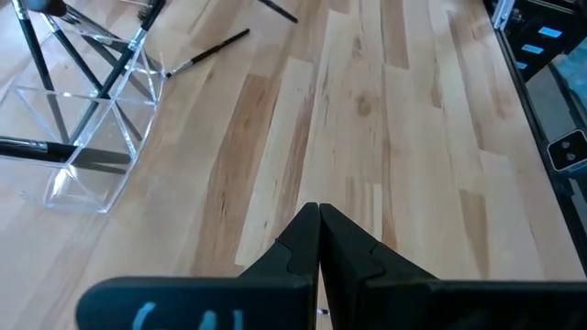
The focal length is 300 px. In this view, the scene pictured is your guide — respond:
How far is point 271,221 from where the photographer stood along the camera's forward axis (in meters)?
0.282

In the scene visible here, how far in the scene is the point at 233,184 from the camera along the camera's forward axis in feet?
0.966

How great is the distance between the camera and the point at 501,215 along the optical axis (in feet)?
1.098

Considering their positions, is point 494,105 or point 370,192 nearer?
point 370,192

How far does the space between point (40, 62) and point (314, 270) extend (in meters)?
0.279

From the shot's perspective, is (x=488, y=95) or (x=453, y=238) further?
(x=488, y=95)

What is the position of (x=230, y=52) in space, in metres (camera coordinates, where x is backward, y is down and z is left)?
(-0.390, -0.152, 0.086)

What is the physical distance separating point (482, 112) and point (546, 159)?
100 millimetres

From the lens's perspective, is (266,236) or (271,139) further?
(271,139)

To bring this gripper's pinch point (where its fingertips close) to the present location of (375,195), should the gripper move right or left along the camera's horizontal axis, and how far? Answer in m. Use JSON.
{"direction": "right", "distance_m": 0.075}

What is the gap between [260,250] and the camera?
0.874 ft

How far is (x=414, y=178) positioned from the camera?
34.0 cm

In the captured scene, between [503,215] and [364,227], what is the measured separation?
17.2 cm

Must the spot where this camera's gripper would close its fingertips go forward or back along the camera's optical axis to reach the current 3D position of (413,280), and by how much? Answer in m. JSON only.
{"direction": "back", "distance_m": 0.052}

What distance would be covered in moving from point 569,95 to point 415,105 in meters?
2.418

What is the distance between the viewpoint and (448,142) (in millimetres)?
380

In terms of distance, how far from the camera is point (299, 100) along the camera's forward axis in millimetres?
370

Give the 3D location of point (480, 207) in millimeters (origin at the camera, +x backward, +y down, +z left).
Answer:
(-336, 45, -210)

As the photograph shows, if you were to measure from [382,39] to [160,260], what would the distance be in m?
0.439

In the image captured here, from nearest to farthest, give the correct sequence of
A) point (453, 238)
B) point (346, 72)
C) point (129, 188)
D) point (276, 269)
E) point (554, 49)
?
point (276, 269), point (129, 188), point (453, 238), point (346, 72), point (554, 49)

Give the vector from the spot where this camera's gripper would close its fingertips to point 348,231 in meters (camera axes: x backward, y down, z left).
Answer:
(0.028, -0.002, -0.004)

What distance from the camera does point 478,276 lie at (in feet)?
0.956

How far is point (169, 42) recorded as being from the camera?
1.244ft

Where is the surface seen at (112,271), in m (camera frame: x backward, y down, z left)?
(-0.236, 0.083, 0.147)

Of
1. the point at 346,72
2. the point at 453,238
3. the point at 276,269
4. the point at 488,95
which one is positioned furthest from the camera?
the point at 488,95

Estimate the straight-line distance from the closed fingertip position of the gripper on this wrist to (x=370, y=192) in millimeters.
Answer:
221

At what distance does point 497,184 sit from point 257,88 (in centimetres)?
31.6
